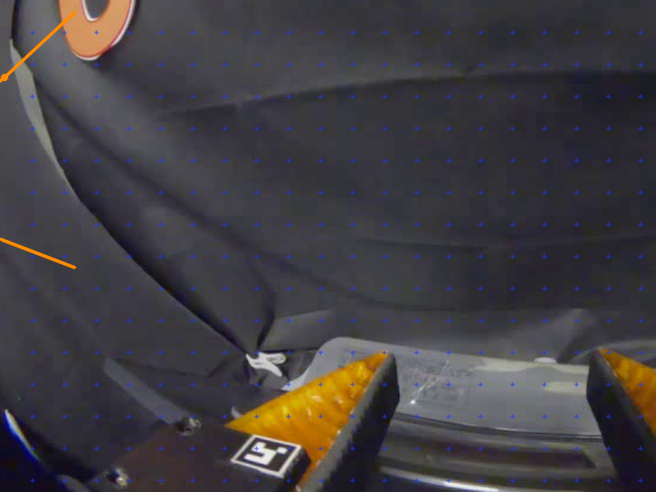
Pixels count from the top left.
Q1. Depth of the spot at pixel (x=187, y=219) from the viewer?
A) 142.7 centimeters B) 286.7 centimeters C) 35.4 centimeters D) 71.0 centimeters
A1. D

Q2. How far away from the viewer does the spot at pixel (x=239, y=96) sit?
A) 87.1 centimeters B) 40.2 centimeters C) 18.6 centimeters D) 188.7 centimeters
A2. B

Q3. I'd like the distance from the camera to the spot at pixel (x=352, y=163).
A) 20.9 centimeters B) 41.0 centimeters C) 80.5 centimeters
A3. B

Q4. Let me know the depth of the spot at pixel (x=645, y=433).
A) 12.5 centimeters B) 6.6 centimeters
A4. B

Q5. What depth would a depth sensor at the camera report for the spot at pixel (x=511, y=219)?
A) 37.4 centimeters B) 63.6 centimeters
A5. A

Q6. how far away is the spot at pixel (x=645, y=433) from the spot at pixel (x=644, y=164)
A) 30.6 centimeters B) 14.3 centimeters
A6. A

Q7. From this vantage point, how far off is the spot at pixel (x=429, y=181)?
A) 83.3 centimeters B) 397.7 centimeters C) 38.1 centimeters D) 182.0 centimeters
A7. C

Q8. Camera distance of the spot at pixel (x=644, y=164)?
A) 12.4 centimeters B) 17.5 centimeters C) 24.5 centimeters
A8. C

